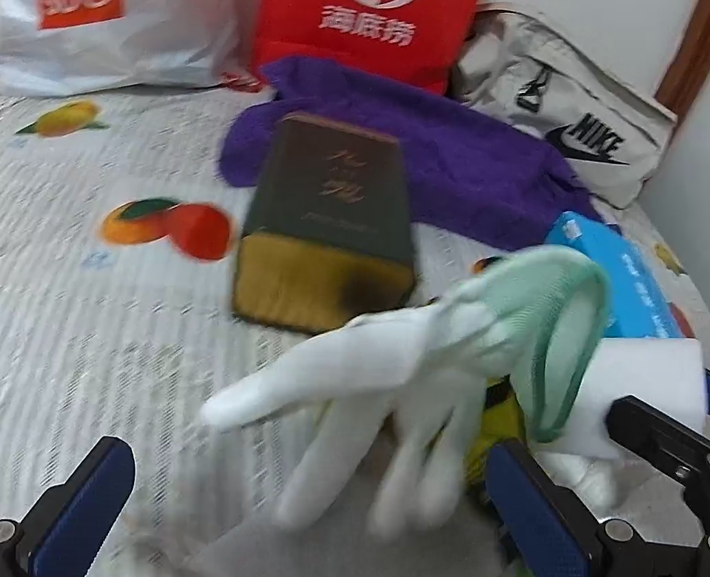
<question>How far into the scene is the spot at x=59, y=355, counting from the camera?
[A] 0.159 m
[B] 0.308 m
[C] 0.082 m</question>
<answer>A</answer>
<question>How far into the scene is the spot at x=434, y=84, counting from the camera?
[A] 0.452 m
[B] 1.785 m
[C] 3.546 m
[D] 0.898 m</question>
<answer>A</answer>
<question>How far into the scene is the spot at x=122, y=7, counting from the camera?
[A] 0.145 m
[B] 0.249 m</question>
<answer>B</answer>
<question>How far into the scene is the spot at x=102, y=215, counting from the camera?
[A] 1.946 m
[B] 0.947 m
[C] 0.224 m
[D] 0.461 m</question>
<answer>C</answer>
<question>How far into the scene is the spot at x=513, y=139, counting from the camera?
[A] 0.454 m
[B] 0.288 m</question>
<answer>A</answer>
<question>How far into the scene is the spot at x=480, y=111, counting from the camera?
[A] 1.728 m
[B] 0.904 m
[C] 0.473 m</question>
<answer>C</answer>
